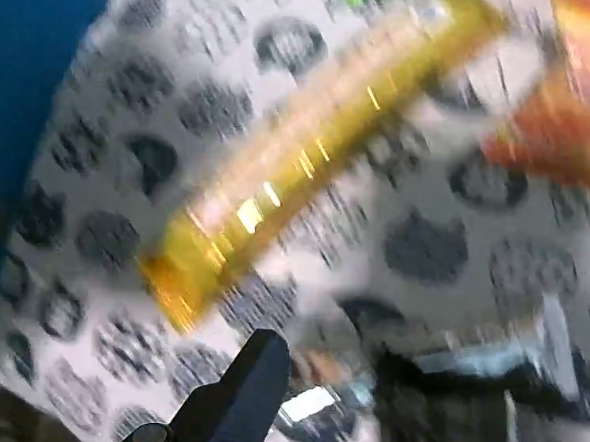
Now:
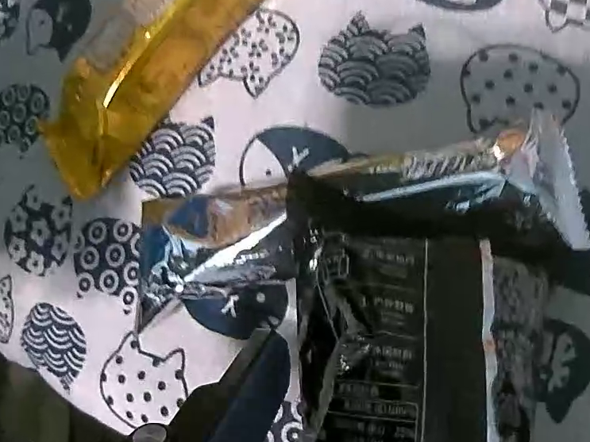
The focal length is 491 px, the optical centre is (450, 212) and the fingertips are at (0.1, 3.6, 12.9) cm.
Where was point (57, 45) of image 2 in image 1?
[146, 188]
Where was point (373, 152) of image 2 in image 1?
[423, 319]
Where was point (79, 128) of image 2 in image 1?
[180, 273]
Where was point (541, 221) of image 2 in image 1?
[545, 376]
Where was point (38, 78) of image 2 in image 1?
[128, 214]
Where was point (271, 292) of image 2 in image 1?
[347, 419]
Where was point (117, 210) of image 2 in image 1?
[212, 342]
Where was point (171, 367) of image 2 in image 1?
out of view
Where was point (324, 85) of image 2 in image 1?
[386, 263]
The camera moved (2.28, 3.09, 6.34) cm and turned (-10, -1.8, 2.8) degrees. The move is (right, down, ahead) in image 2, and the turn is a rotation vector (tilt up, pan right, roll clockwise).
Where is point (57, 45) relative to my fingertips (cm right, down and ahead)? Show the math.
Match in image 1: (146, 188)
Lens distortion: too large to triangulate
Estimated depth ~ 16.0 cm
Right of the camera ~ -17.9 cm
Down from the camera ~ -7.6 cm
Offset = (right, down, depth) - fingertips = (-17.9, -7.6, 16.0) - (0.1, 3.6, 12.9) = (-18.0, -11.2, 3.1) cm
Between the fingers? no
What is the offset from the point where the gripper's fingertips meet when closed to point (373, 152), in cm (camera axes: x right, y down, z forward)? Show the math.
Match in image 1: (423, 319)
Lens distortion: small
With the camera's turn undone = (423, 319) rotated by (10, 1.8, -2.8) degrees = (442, 232)
Shift in y = 232 - 152 = 80 px
Pixels from centre = 232 - 212 = 20 px
Depth = (focal length * move down - pixels from centre * move ahead) / shift = (491 * 3.09 - 20 * 6.34) / 80 = (1517.19 - 126.8) / 80 = 1390.39 / 80 = 17.4 cm
Right of the camera = (x - centre x) * depth / focal length = (373 - 450) * 17.4 / 491 = -2.7 cm
Down from the camera = (y - centre y) * depth / focal length = (152 - 212) * 17.4 / 491 = -2.1 cm
Offset = (right, down, depth) - fingertips = (-2.7, -2.1, 17.4) - (0.1, 3.6, 12.9) = (-2.8, -5.7, 4.5) cm
Between the fingers? no
